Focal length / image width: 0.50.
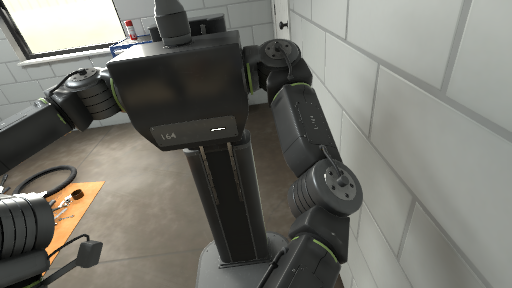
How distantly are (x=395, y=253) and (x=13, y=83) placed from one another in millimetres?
3959

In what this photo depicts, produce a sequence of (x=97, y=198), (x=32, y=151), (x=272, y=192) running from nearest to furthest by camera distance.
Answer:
(x=32, y=151), (x=272, y=192), (x=97, y=198)

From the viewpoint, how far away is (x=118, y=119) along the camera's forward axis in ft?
10.676

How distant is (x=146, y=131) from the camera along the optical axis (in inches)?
23.39

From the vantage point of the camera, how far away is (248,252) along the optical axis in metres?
1.148

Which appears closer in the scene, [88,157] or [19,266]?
[19,266]

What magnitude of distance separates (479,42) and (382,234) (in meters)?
0.562

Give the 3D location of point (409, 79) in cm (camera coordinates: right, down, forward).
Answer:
(30.1, -12.7, 51.3)

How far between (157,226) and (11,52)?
2656 mm

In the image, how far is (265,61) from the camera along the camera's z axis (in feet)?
1.771

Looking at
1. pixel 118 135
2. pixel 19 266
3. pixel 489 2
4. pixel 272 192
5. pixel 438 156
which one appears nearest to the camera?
pixel 19 266

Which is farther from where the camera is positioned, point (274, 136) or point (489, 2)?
point (274, 136)

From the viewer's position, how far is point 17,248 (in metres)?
0.268

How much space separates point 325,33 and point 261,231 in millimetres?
832

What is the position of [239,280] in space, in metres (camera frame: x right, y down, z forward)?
(-0.071, 0.587, 1.125)

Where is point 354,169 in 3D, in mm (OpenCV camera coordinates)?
(337, 87, 894)

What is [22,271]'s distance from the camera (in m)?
0.265

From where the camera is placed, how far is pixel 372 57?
25.73 inches

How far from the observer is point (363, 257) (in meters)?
0.935

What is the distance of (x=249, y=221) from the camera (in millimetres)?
1041

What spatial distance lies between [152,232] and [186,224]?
8.90 inches

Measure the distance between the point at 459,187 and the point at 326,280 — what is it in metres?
0.277

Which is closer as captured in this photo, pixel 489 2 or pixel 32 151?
pixel 489 2
